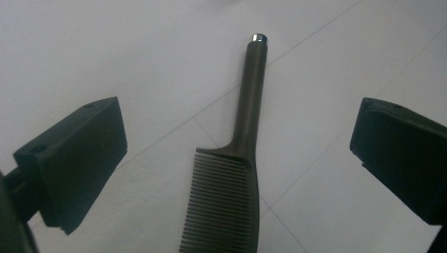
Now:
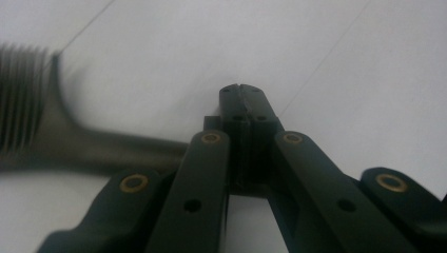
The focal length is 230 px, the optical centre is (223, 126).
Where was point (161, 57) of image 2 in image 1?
[275, 101]
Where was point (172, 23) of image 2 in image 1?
[281, 87]
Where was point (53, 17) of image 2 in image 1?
[230, 76]
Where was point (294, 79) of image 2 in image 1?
[342, 124]
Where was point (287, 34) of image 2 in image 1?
[338, 102]
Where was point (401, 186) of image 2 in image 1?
on the gripper
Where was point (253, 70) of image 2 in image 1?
[320, 116]
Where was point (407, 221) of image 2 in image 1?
on the gripper
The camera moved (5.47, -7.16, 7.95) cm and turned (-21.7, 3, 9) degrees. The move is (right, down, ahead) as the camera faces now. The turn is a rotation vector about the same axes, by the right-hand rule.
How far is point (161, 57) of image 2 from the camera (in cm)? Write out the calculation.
Same point in image 1: (275, 101)
Lens distortion: small
Corrected for the turn = (275, 101) rotated by (21.7, -3, -9) degrees = (256, -3)
Shift in x = 256 - 161 = 95 px
Pixels from centre = 256 - 223 = 33 px
Depth = (focal length * move right - pixels from centre * move ahead) / shift = (230 * 5.47 - 33 * 7.95) / 95 = (1258.1 - 262.35) / 95 = 995.75 / 95 = 10.5 cm
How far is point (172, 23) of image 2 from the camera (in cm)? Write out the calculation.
Same point in image 1: (281, 87)
Lens distortion: small
Corrected for the turn = (281, 87) rotated by (21.7, -3, -9) degrees = (261, -22)
Shift in x = 261 - 172 = 89 px
Pixels from centre = 261 - 223 = 38 px
Depth = (focal length * move right - pixels from centre * move ahead) / shift = (230 * 5.47 - 38 * 7.95) / 89 = (1258.1 - 302.1) / 89 = 956 / 89 = 10.7 cm
